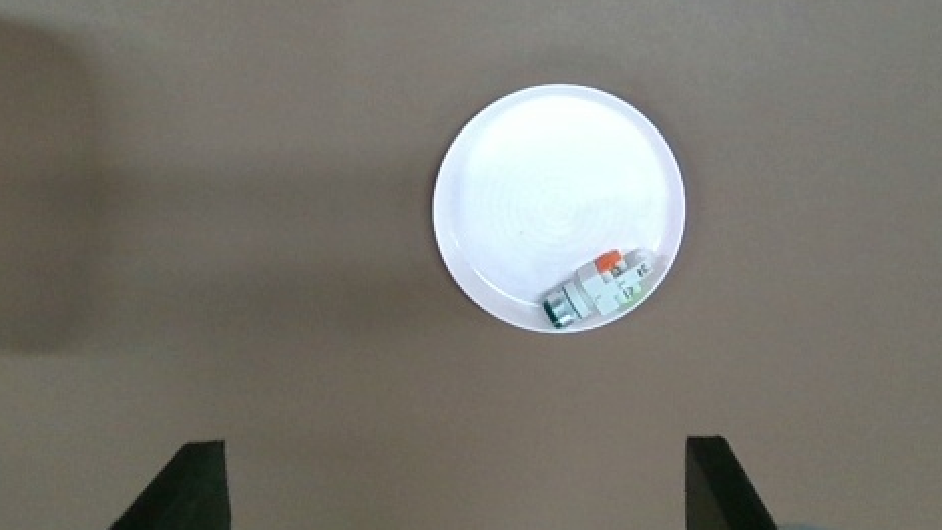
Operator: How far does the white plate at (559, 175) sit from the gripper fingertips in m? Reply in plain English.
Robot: The white plate is located 0.424m from the end effector's fingertips.
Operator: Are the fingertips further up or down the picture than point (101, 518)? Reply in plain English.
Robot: The fingertips are further up in the picture.
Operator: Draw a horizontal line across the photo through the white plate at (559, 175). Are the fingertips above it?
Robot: No.
